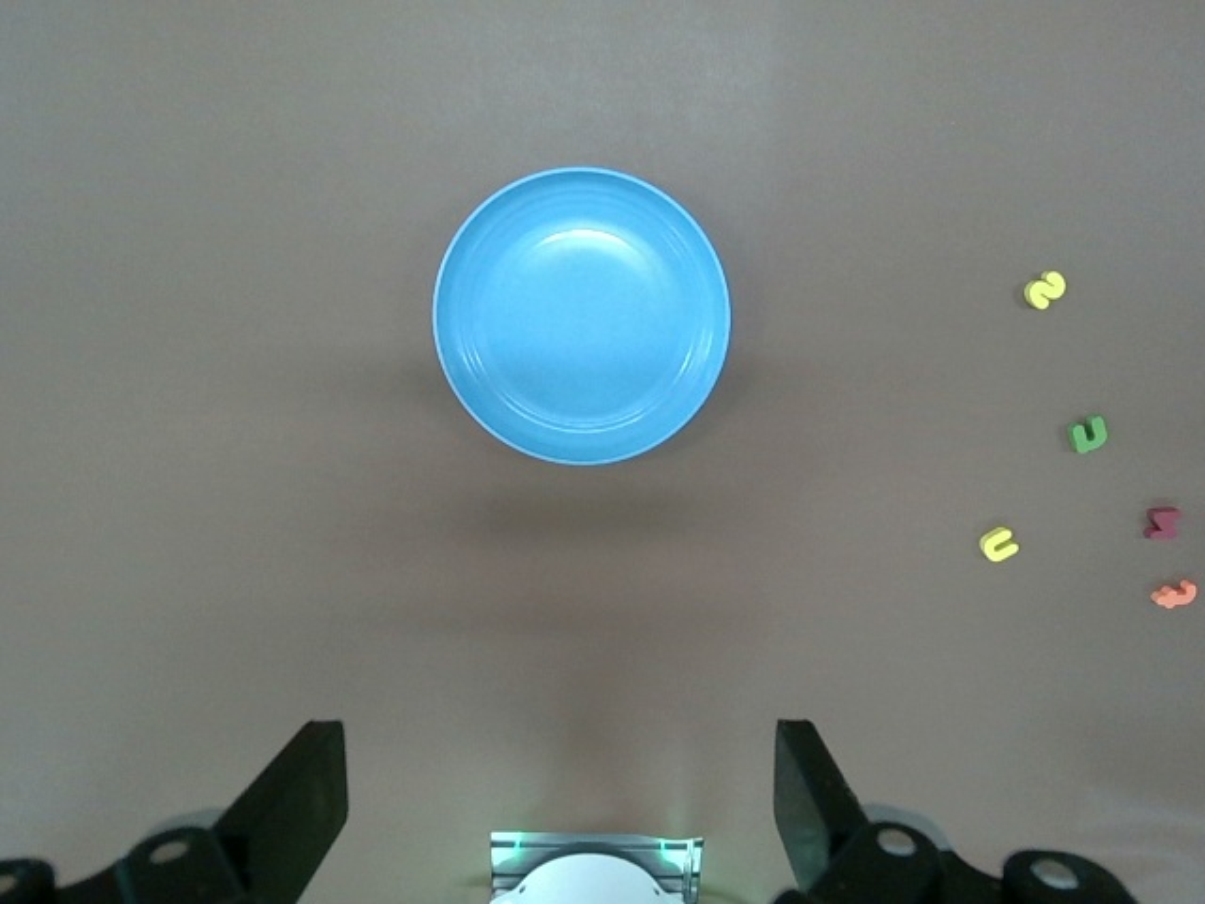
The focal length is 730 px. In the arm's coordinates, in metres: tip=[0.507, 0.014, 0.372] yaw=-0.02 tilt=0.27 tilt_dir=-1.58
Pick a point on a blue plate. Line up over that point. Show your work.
Blue plate: pixel (584, 290)
Spot straight below the gripper: (590, 361)
Error right in the picture ≈ -0.002 m
Error up in the picture ≈ 0.048 m
Picture right, in the arm's axes = (cos(yaw), sin(yaw)) = (cos(-0.02), sin(-0.02)) = (1.000, -0.020)
Picture up, in the arm's axes = (-sin(yaw), cos(yaw)) = (0.020, 1.000)
Move = error right * picture right + error up * picture up = -0.002 * (1.000, -0.020) + 0.048 * (0.020, 1.000) = (-0.001, 0.048) m
New position = tip + move = (0.507, 0.014) + (-0.001, 0.048) = (0.506, 0.062) m
Length of the move = sqrt((-0.001)^2 + 0.048^2) = 0.048 m
Lined up to begin with (within 0.02 m)? 0.048 >= 0.02, so no
